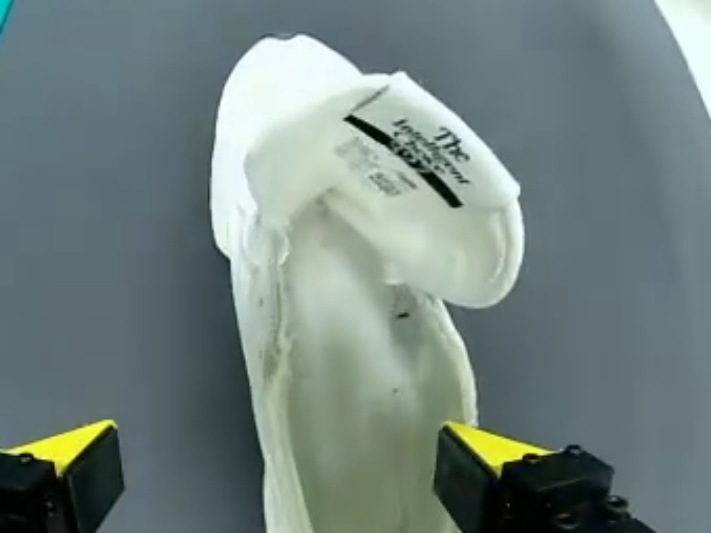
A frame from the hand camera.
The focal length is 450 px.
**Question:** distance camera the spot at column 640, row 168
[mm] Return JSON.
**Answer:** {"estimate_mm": 305}

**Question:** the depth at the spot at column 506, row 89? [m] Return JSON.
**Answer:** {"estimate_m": 0.292}

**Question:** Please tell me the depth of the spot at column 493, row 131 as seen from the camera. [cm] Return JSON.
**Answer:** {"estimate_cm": 28.2}

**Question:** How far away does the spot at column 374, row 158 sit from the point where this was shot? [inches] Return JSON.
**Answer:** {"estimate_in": 3.7}

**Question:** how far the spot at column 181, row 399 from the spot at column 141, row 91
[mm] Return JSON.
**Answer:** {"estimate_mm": 194}

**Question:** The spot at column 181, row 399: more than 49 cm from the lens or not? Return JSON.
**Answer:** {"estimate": false}

